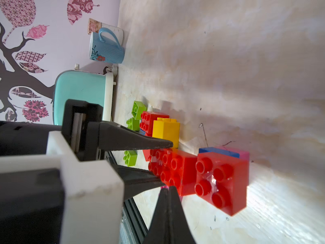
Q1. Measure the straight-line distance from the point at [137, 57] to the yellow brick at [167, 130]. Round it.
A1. 27cm

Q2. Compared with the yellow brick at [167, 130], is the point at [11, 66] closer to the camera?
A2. nope

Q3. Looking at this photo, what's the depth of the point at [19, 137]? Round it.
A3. 12cm

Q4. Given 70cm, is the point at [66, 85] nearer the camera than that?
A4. yep

